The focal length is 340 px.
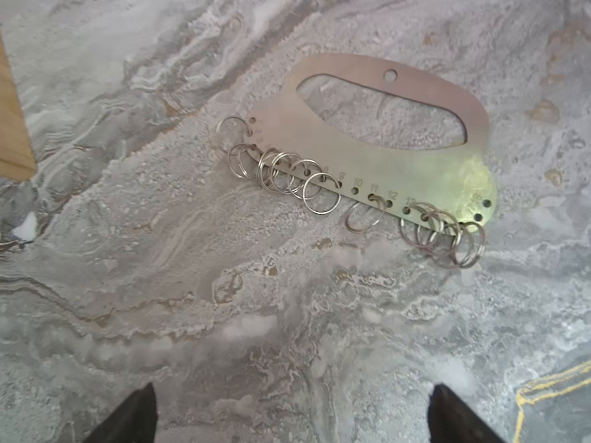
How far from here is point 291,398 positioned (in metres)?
0.189

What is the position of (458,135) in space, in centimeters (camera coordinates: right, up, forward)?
(9.2, 4.6, 19.0)

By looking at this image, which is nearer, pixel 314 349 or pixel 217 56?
pixel 314 349

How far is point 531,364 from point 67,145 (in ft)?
1.036

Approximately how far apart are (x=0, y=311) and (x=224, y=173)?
18.4 cm

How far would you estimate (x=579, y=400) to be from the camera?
16.3 cm

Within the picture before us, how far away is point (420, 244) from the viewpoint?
186 mm

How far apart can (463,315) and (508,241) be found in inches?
1.71

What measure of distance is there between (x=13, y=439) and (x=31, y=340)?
0.189ft

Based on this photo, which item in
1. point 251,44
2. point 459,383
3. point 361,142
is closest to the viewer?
point 459,383

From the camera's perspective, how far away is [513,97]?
18.7 centimetres

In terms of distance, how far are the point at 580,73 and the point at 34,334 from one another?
364 mm

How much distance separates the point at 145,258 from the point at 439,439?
18.8cm

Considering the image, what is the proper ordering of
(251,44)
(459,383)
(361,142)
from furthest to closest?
1. (251,44)
2. (361,142)
3. (459,383)

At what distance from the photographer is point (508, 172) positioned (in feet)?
0.600

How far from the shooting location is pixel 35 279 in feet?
0.761

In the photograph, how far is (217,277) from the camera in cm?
20.7

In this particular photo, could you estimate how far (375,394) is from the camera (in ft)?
0.592

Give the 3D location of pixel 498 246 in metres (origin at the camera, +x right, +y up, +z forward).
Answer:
(0.107, -0.012, 0.179)

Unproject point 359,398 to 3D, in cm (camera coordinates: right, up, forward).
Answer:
(3.4, -8.8, 18.2)

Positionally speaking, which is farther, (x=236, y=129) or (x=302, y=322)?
(x=236, y=129)

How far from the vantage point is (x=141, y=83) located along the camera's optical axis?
0.238 metres
